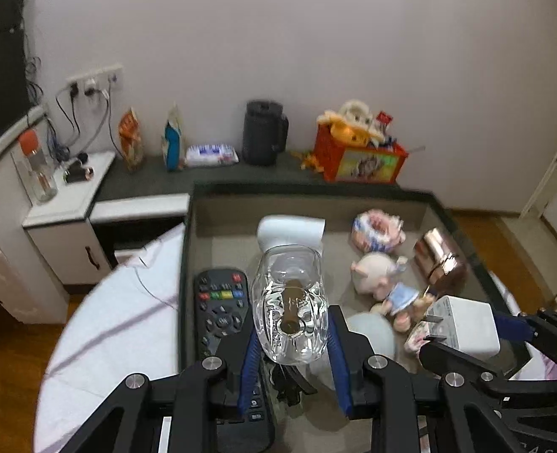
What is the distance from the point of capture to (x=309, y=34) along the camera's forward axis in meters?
0.754

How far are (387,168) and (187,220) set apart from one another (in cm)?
93.1

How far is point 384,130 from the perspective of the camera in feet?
3.333

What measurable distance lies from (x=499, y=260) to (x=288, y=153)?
1.757 m

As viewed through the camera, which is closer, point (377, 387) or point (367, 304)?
point (377, 387)

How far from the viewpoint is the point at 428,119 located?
1079 millimetres

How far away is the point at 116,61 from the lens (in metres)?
0.650

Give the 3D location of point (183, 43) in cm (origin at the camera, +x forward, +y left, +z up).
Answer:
(68.7, 33.1, 63.4)

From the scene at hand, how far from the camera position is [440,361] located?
4.17 inches

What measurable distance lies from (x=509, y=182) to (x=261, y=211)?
2435 mm

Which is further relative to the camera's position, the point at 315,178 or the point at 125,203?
the point at 315,178

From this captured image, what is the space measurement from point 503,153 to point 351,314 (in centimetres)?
202.6

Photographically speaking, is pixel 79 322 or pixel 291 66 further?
pixel 291 66

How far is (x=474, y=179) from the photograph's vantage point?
1453 millimetres

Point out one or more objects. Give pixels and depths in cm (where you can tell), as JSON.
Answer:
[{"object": "clear glass bottle", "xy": [290, 303]}, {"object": "black kettle", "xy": [264, 132], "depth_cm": 85.1}, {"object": "orange toy box", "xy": [361, 159], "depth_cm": 90.0}, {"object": "open box", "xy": [190, 240]}, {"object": "black remote", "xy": [224, 319], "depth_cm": 17.8}]

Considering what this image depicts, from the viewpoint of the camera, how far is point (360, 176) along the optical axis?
95.5cm

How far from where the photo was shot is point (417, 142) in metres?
1.172

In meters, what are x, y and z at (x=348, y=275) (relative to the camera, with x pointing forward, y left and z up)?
(0.241, -0.067, -0.047)
